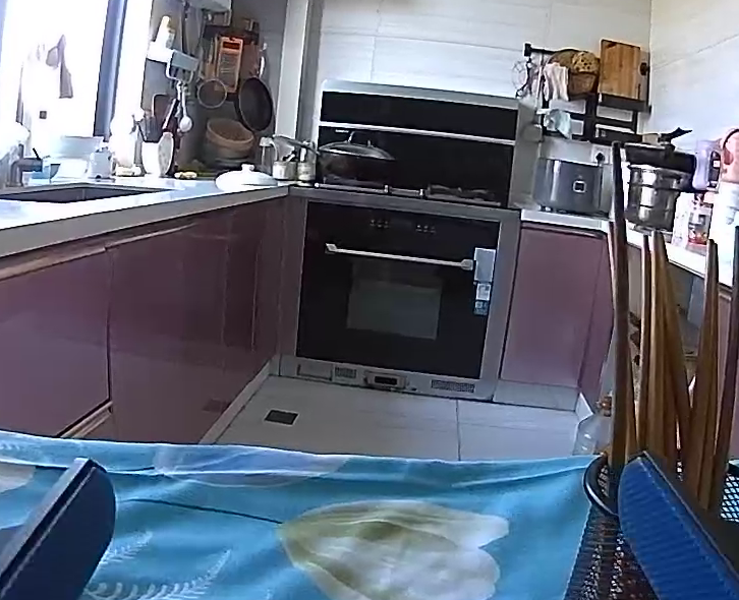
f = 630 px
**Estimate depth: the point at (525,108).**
2.73 m.

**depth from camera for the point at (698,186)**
1.86 m.

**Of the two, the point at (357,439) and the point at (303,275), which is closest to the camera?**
The point at (357,439).

